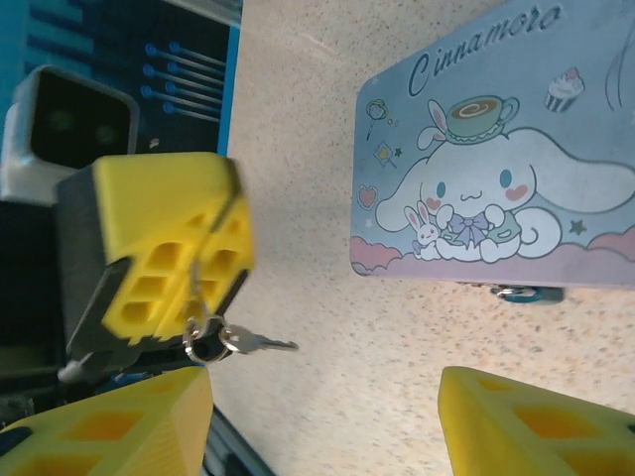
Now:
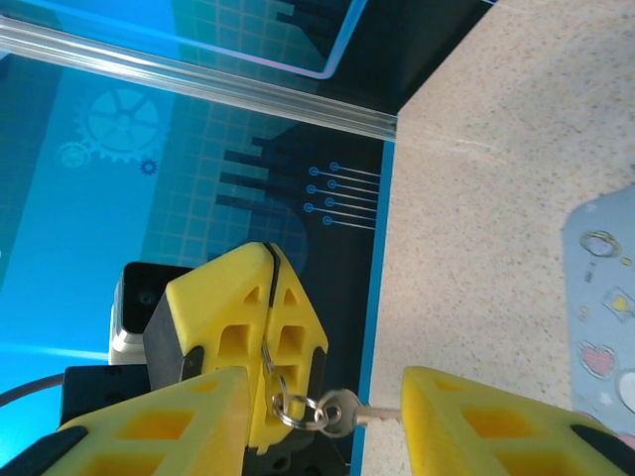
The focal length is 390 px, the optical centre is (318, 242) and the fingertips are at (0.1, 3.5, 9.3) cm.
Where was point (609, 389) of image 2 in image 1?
[371, 215]
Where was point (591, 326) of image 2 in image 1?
[366, 173]
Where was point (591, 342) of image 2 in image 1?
[365, 185]
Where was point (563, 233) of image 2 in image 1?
[356, 104]
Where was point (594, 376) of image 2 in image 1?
[364, 209]
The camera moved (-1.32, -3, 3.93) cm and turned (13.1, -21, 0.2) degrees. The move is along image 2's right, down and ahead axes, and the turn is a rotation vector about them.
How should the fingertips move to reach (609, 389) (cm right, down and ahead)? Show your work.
Match in image 1: (371, 215)
Lens distortion: small
Without the rotation = (371, 215) rotated by (-13.1, 21, -0.2) degrees = (534, 308)
Shift in y = 308 - 389 = -81 px
Pixels from centre = 308 - 242 = 66 px
Depth = (focal length × move down - pixels from centre × move ahead) / shift = (390 × (-3) - 66 × 3.93) / (-81) = (-1170 - 259.38) / (-81) = -1429.38 / (-81) = 17.6 cm
Right of the camera ≈ 13.3 cm
Down from the camera ≈ 6.8 cm
Offset = (right, down, depth) - fingertips = (13.3, 6.8, 17.6) - (0.1, 3.5, 9.3) = (13.2, 3.3, 8.3) cm
Between the fingers? no
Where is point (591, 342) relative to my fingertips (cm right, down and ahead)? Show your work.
Match in image 1: (365, 185)
Lens distortion: small
Without the rotation = (365, 185) rotated by (-13.1, 21, -0.2) degrees = (524, 274)
Shift in y = 274 - 342 = -68 px
Pixels from centre = 274 - 242 = 32 px
Depth = (focal length × move down - pixels from centre × move ahead) / shift = (390 × (-3) - 32 × 3.93) / (-68) = (-1170 - 125.76) / (-68) = -1295.76 / (-68) = 19.1 cm
Right of the camera ≈ 13.6 cm
Down from the camera ≈ 5.0 cm
Offset = (right, down, depth) - fingertips = (13.6, 5.0, 19.1) - (0.1, 3.5, 9.3) = (13.5, 1.5, 9.8) cm
Between the fingers? no
